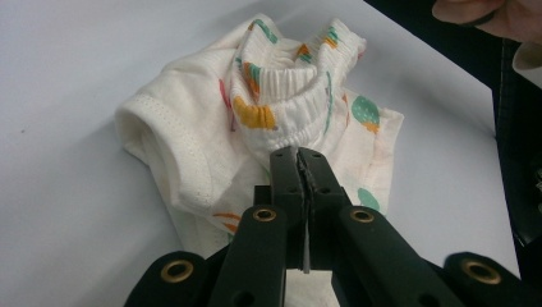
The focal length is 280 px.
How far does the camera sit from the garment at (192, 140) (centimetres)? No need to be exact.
10
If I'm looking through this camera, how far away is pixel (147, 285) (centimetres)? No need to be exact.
5
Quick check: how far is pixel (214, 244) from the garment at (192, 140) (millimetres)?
37
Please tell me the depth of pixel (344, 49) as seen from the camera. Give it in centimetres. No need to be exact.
14
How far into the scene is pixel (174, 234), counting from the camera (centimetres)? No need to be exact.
11
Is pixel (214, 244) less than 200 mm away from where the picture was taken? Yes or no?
yes
